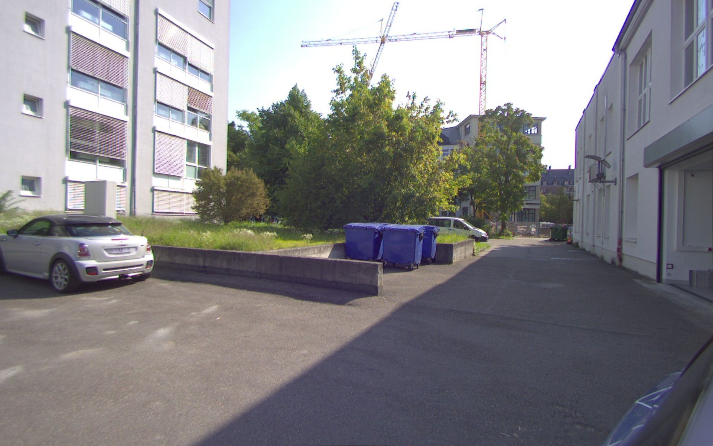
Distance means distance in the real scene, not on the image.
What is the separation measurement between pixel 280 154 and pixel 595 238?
24.1m

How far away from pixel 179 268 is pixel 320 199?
27.4 feet

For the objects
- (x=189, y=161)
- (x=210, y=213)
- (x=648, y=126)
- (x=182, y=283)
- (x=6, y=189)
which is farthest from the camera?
(x=189, y=161)

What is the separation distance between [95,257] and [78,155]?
12.5 meters

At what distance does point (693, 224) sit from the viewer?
397 inches

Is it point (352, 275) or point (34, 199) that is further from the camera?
point (34, 199)

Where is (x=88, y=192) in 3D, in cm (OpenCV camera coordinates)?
(-805, -77, 1129)

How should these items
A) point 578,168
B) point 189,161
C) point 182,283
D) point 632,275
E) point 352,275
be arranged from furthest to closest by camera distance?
point 578,168
point 189,161
point 632,275
point 182,283
point 352,275

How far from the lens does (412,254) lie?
11195mm

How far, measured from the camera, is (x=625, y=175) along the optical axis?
565 inches

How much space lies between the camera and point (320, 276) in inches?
287

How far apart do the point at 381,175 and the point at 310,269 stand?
945cm

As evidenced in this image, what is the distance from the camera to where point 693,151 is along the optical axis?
854cm

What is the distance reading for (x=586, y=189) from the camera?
927 inches

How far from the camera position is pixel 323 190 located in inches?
627

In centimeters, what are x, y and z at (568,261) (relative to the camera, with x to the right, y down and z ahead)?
(901, 172, 1532)

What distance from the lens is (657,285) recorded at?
9494mm

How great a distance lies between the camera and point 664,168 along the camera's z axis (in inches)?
410

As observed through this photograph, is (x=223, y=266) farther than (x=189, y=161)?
No

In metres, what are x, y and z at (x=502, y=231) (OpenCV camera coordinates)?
(17.32, 1.44, 42.34)

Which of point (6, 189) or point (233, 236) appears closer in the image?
point (233, 236)

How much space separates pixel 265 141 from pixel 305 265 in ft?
91.9

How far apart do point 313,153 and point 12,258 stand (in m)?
11.6
